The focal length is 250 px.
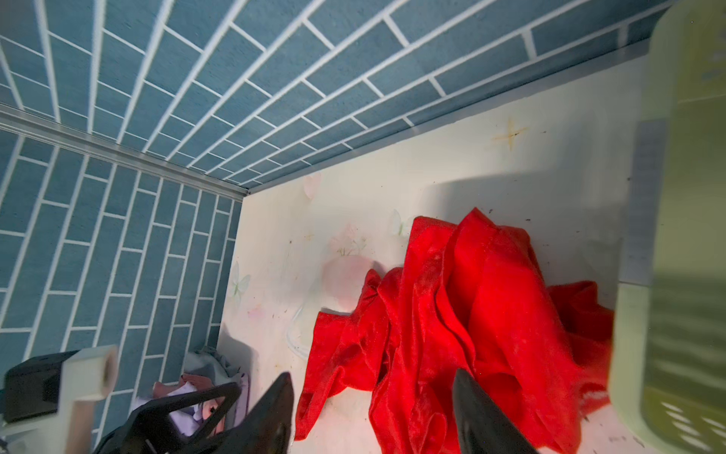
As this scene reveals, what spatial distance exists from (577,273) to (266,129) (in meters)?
0.438

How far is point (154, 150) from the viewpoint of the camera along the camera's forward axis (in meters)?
0.528

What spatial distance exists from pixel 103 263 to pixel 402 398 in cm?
64.0

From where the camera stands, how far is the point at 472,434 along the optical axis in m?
0.076

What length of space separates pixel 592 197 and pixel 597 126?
59 millimetres

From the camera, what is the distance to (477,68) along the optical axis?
0.264 m

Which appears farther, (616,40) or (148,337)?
(148,337)

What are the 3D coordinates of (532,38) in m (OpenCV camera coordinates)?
(0.149, -0.162, 0.227)

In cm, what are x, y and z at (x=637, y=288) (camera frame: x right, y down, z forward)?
(13.3, 2.5, 12.4)

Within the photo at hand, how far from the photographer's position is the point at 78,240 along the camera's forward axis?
490mm

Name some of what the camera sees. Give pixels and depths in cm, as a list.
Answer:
- red t-shirt (471,314): 18.0 cm

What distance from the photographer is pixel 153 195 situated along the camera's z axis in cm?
57.0

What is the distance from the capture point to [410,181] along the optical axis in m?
0.330

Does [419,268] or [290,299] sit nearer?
[419,268]

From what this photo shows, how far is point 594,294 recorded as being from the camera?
0.187m

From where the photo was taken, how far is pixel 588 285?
0.627 feet

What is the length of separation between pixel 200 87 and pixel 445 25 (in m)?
0.305

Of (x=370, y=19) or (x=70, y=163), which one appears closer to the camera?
(x=370, y=19)
